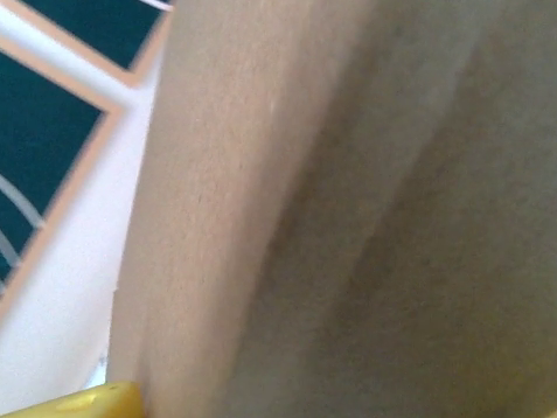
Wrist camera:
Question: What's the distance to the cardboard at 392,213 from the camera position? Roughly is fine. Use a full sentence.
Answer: The cardboard at 392,213 appears at a camera distance of 0.05 m.

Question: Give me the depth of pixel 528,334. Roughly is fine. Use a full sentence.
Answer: The estimated depth of pixel 528,334 from the camera is 0.06 m.

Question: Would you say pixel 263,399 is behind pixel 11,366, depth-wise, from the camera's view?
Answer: No

